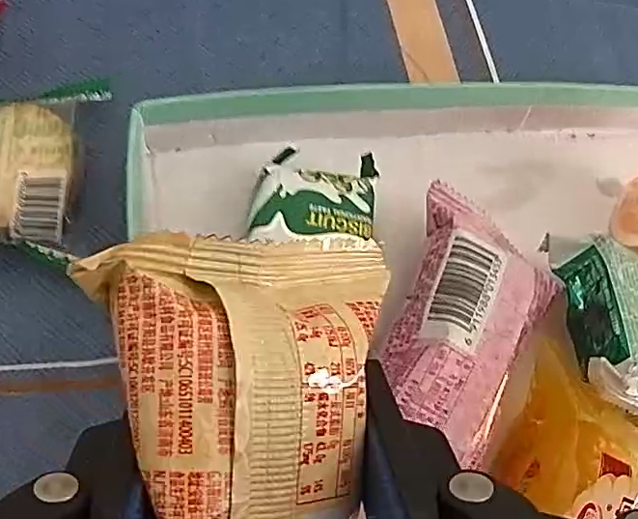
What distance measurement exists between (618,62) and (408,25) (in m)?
0.127

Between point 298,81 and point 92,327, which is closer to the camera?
point 92,327

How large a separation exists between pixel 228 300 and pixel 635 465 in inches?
5.77

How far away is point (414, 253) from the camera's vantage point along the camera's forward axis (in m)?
0.223

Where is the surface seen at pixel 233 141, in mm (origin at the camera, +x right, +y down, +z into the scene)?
(-33, -45, 222)

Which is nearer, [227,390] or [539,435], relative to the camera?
[227,390]

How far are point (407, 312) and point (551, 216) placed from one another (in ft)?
0.314

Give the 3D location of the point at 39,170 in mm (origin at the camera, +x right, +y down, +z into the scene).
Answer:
(-98, -31, 190)

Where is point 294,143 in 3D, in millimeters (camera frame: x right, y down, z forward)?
(-9, -45, 228)

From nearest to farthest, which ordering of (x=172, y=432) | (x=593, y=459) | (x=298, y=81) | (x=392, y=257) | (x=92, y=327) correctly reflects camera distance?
(x=172, y=432)
(x=593, y=459)
(x=92, y=327)
(x=392, y=257)
(x=298, y=81)

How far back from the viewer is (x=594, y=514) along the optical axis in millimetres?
152

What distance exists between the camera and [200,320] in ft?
0.287

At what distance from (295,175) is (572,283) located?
10.8cm

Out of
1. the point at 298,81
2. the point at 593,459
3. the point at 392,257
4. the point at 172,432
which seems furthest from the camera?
the point at 298,81

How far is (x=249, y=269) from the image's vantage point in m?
0.097

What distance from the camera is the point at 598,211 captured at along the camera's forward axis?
248mm

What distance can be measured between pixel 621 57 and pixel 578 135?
7.4 centimetres

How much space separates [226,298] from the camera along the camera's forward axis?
0.090 meters

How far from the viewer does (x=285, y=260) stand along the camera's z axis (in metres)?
0.102

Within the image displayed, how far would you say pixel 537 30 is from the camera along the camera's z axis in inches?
11.03

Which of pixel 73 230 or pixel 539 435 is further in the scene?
pixel 73 230

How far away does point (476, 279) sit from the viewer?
0.183 meters

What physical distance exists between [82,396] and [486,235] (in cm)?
14.7
